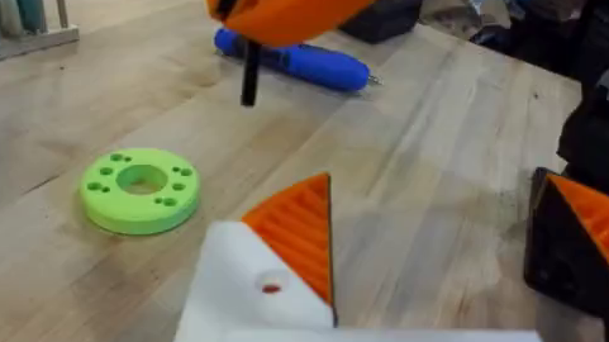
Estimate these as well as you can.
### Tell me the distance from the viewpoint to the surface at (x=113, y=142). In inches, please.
17.1 in

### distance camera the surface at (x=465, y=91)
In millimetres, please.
690 mm

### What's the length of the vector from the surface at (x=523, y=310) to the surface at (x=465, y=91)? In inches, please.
15.9 in

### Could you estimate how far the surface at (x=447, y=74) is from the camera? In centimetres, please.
72.9 cm

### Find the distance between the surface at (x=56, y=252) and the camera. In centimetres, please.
33.1 cm

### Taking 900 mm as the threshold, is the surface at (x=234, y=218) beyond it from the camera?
no

